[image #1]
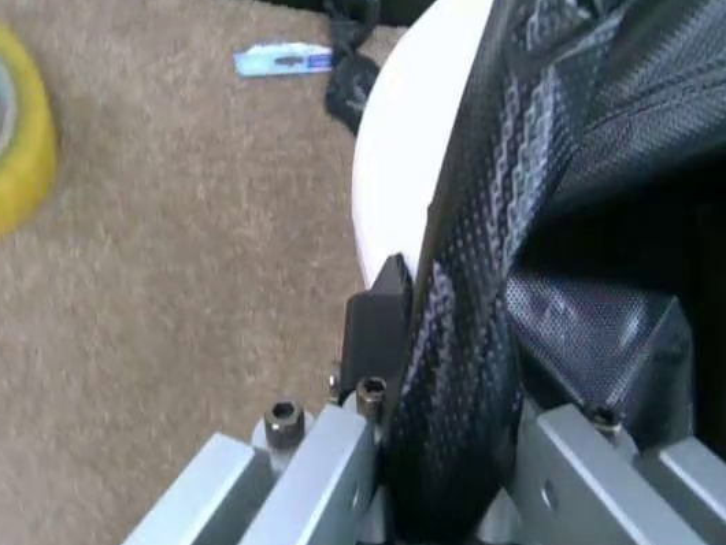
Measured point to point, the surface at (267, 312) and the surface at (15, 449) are 19.2 centimeters apart.
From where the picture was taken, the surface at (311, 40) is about 48.3 centimeters away.
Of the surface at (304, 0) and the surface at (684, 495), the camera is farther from the surface at (304, 0).
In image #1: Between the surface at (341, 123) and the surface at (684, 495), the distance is 43.7 centimeters.
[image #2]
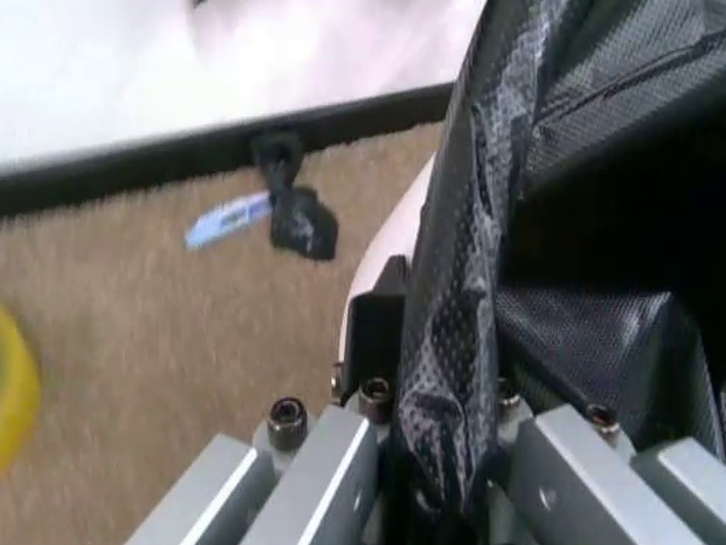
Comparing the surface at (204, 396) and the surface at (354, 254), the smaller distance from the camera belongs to the surface at (204, 396).
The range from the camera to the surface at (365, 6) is 47.9 centimeters.
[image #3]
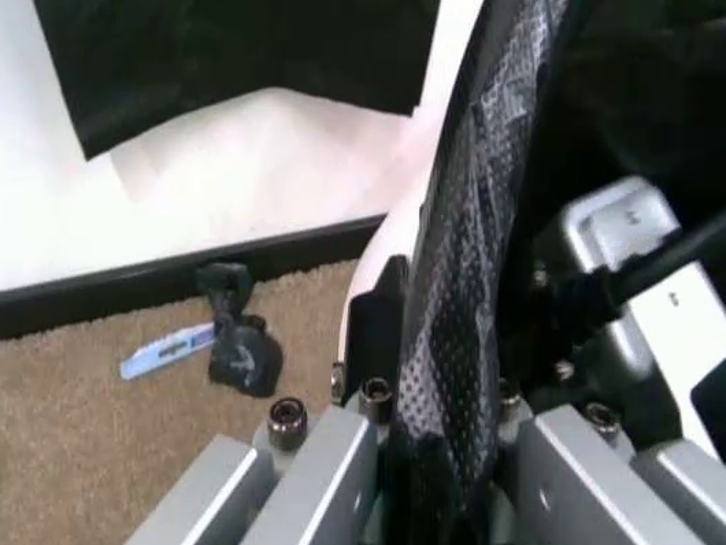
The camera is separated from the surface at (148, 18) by 31.3 centimeters.
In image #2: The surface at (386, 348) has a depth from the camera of 11.3 centimeters.
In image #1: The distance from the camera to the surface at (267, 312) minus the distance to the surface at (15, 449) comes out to 9.3 centimeters.
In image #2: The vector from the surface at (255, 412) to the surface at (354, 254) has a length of 18.6 centimeters.
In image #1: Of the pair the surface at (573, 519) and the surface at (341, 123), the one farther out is the surface at (341, 123).
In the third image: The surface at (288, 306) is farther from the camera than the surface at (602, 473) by 49.7 centimeters.
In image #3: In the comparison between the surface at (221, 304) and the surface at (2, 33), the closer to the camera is the surface at (2, 33).
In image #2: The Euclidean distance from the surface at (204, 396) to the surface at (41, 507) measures 14.1 centimeters.
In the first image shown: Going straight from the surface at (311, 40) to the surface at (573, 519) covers 47.4 centimeters.
